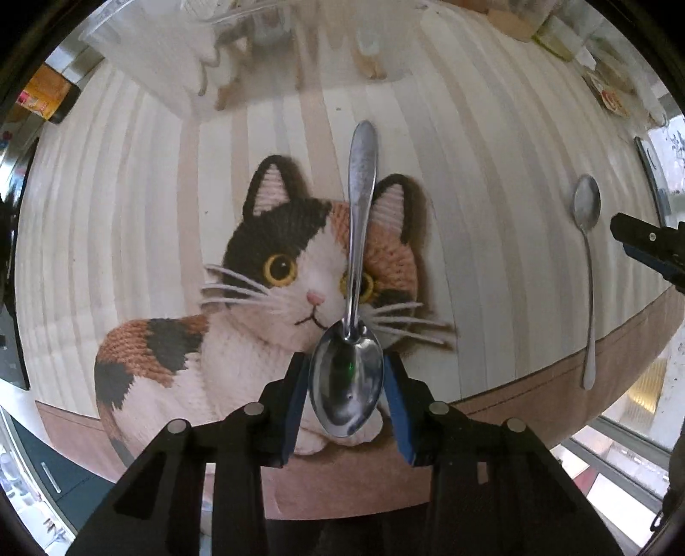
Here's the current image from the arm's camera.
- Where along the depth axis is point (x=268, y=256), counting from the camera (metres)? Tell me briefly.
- Close to 0.126 meters.
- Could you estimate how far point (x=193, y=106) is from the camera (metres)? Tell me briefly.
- 0.126 meters from the camera.
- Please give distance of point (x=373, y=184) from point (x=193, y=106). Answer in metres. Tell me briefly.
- About 0.141 meters apart.
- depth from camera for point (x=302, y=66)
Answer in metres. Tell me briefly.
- Maybe 0.126 meters.
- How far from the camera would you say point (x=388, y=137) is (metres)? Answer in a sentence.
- It's roughly 0.126 meters from the lens.
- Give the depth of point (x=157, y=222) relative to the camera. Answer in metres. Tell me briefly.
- Close to 0.126 meters.
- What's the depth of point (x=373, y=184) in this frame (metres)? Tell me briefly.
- Depth: 0.123 meters.
